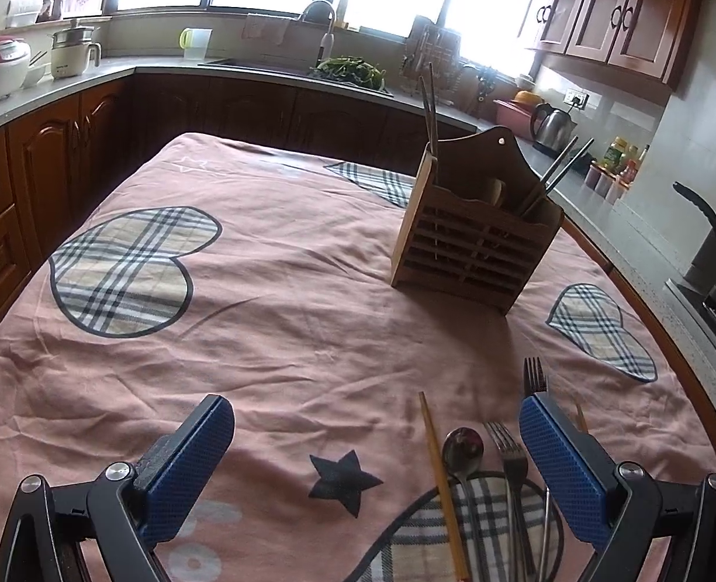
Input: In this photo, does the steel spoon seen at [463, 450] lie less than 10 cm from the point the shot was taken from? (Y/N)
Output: N
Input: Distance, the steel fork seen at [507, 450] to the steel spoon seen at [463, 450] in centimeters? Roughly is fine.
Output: 4 cm
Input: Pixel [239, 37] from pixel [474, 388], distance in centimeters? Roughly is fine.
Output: 191 cm
